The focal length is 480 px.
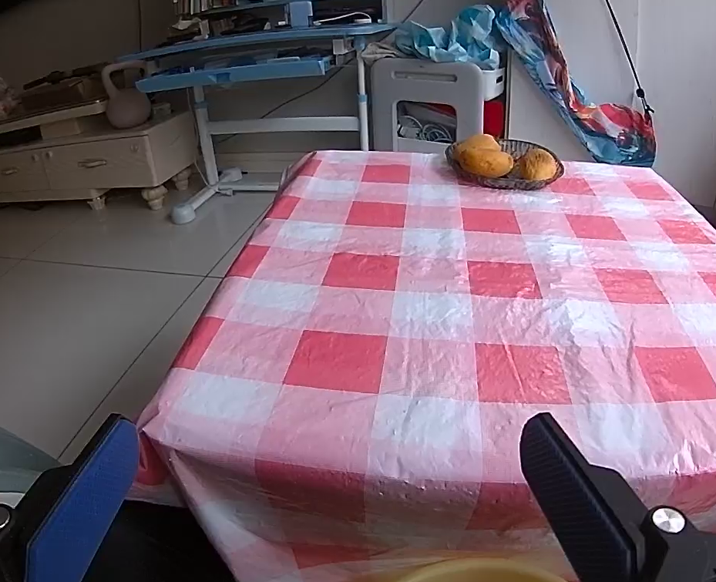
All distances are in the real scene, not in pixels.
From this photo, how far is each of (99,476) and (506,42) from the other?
1.42 meters

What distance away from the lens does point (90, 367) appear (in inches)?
37.07

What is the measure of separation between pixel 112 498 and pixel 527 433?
100 millimetres

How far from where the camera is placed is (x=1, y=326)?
1.07 m

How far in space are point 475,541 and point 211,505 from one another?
16.3 cm

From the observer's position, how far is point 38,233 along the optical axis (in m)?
1.55

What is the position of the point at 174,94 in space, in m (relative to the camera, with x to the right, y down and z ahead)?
(-0.691, -0.752, 1.606)

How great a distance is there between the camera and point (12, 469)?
1.047ft

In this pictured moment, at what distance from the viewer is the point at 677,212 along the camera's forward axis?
46.9 centimetres

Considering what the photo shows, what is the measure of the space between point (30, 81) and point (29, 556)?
8.464ft

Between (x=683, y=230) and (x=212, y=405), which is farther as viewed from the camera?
(x=683, y=230)

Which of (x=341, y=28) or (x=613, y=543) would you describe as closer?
(x=613, y=543)

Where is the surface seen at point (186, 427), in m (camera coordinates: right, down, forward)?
(-0.094, 0.076, 0.243)

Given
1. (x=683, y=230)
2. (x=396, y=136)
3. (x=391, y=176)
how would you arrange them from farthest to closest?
(x=396, y=136) → (x=391, y=176) → (x=683, y=230)

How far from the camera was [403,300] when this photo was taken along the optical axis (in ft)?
1.14

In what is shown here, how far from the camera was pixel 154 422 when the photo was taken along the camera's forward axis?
0.803 feet

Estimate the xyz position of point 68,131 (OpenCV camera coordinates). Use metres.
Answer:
(-1.121, -0.625, 1.528)

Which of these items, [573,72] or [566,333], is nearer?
[566,333]

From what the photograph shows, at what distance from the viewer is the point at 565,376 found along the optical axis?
273 millimetres

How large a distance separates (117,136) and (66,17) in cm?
84.9

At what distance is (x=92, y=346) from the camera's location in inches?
39.31

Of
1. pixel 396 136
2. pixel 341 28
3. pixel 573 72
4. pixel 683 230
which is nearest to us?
pixel 683 230

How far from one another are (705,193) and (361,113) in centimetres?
122.4
